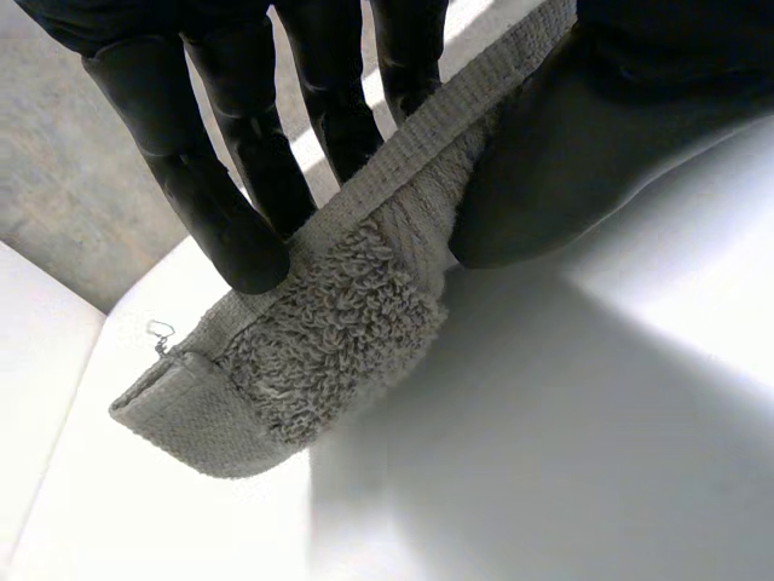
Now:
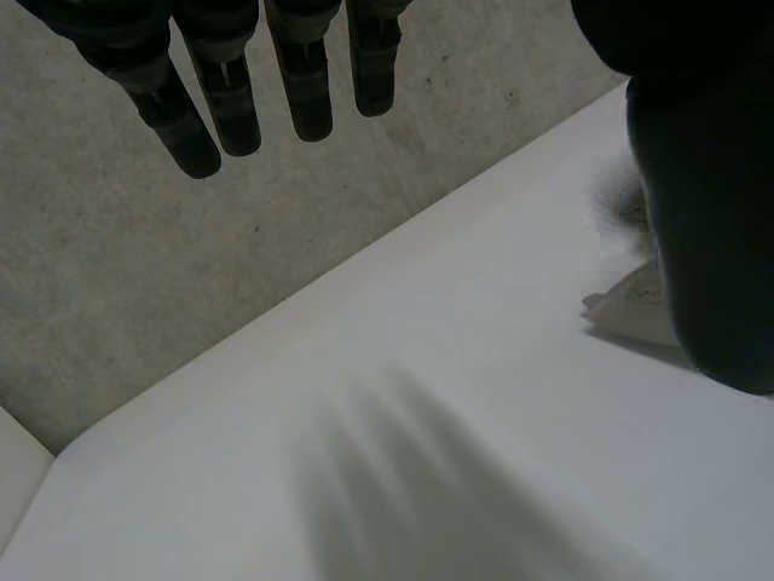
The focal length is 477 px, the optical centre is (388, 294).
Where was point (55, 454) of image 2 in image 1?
[106, 313]
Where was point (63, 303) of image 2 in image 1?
[74, 164]
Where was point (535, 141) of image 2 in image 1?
out of view
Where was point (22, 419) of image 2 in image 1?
[67, 284]
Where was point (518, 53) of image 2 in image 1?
out of view
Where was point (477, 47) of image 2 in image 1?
out of view
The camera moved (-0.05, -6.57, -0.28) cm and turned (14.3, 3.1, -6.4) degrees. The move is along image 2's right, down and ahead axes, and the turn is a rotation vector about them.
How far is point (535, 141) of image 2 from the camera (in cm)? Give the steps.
Same point in image 1: out of view, so can't triangulate
Depth by eye ≈ 72.0 cm
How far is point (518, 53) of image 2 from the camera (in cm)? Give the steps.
Same point in image 1: out of view, so can't triangulate
Depth by eye ≈ 69.4 cm
